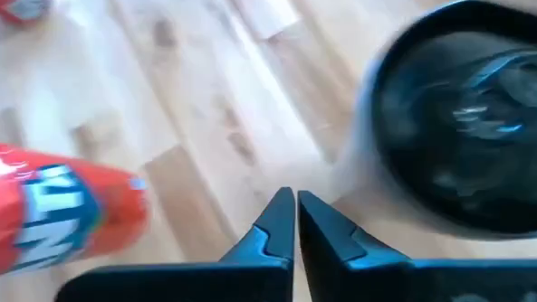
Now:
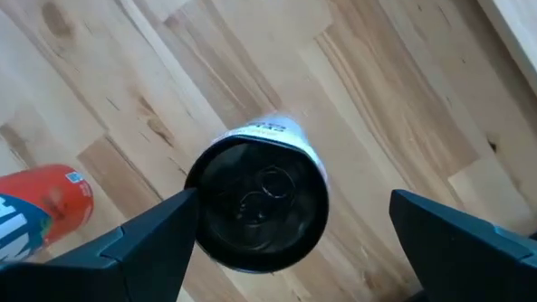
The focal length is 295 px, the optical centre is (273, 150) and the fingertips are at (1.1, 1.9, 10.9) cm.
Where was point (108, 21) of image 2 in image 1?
[211, 36]
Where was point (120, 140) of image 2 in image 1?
[195, 153]
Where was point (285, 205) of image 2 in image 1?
out of view
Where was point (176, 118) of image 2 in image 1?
[261, 134]
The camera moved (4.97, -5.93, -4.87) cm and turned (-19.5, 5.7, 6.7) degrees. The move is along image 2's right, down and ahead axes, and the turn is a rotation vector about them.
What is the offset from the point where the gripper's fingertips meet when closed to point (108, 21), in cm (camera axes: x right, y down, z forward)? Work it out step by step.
In image 1: (211, 36)
Lens distortion: small
Without the rotation = (211, 36) rotated by (19.5, -5.7, -6.7) degrees = (138, -97)
Shift in y = -97 - 21 = -118 px
Pixels from centre = -97 - 150 = -247 px
Depth = (focal length × move down - pixels from centre × move ahead) / shift = (295 × (-5.93) - (-247) × (-4.87)) / (-118) = (-1749.35 - 1202.89) / (-118) = -2952.24 / (-118) = 25.0 cm
Right of the camera ≈ -14.2 cm
Down from the camera ≈ -11.1 cm
Offset = (right, down, depth) - fingertips = (-14.2, -11.1, 25.0) - (1.1, 1.9, 10.9) = (-15.3, -13.0, 14.1) cm
Between the fingers? no
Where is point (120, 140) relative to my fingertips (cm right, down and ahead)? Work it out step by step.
In image 1: (195, 153)
Lens distortion: small
Without the rotation = (195, 153) rotated by (19.5, -5.7, -6.7) degrees = (152, 59)
Shift in y = 59 - 140 = -81 px
Pixels from centre = 59 - 150 = -91 px
Depth = (focal length × move down - pixels from centre × move ahead) / shift = (295 × (-5.93) - (-91) × (-4.87)) / (-81) = (-1749.35 - 443.17) / (-81) = -2192.52 / (-81) = 27.1 cm
Right of the camera = (x - centre x) × depth / focal length = (120 - 273) × 27.1 / 295 = -14.1 cm
Down from the camera = (y - centre y) × depth / focal length = (140 - 150) × 27.1 / 295 = -0.9 cm
Offset = (right, down, depth) - fingertips = (-14.1, -0.9, 27.1) - (1.1, 1.9, 10.9) = (-15.2, -2.8, 16.2) cm
Between the fingers? no
